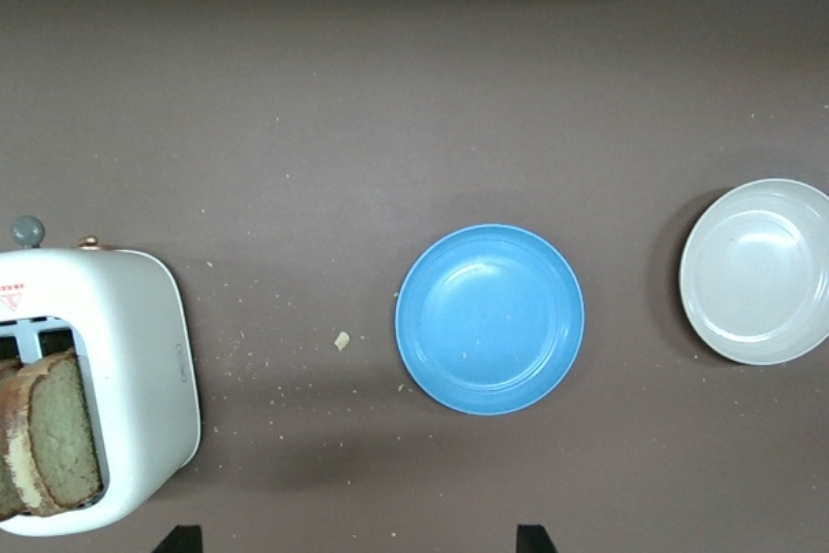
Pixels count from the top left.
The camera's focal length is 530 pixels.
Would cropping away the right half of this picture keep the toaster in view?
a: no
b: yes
b

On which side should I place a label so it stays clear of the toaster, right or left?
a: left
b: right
b

